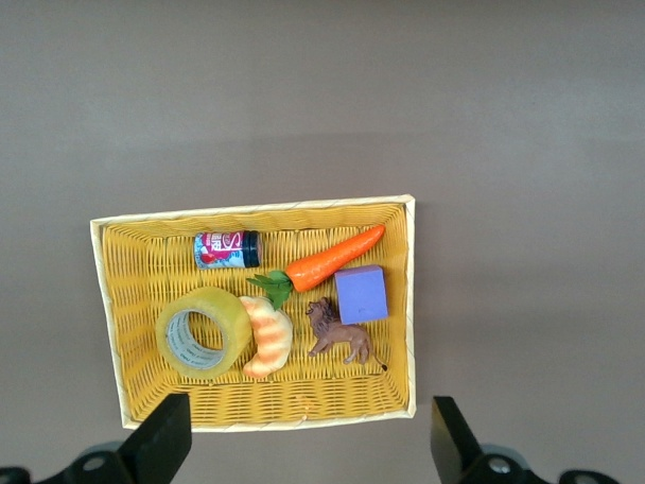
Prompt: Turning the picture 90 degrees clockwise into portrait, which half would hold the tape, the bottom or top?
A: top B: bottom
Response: A

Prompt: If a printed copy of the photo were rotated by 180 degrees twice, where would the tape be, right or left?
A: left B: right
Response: A

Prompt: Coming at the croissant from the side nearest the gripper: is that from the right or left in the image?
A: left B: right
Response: B

